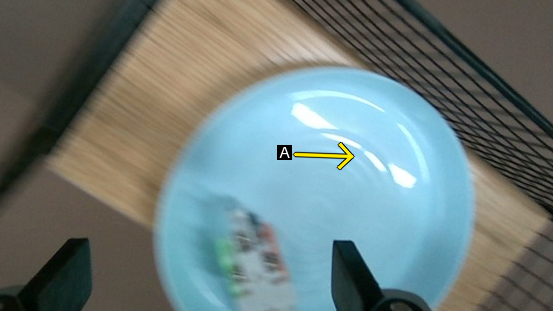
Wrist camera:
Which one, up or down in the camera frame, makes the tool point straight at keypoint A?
Up.
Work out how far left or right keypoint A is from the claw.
Close to 77 mm right.
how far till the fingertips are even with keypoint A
It's 77 mm.
